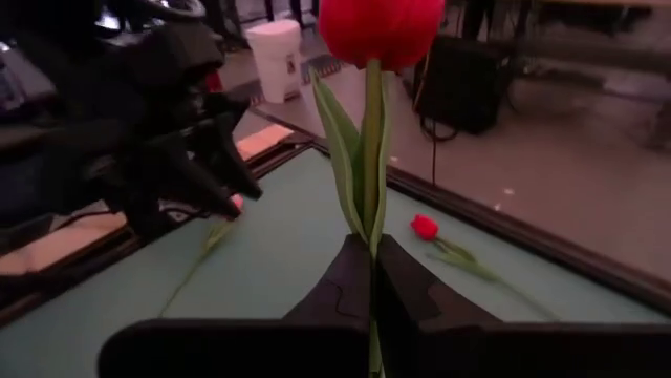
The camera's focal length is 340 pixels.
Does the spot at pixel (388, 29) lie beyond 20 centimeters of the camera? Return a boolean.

false

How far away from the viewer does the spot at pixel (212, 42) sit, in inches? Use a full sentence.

In camera coordinates, the spot at pixel (212, 42) has a depth of 9.7 inches.

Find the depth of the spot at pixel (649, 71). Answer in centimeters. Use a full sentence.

The camera is separated from the spot at pixel (649, 71) by 252.8 centimeters.

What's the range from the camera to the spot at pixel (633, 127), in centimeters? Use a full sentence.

In camera coordinates, the spot at pixel (633, 127) has a depth of 245.8 centimeters.

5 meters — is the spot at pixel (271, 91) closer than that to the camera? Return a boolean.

true

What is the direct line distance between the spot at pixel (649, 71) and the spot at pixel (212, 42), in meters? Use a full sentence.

The direct distance between the spot at pixel (649, 71) and the spot at pixel (212, 42) works out to 3.418 meters.

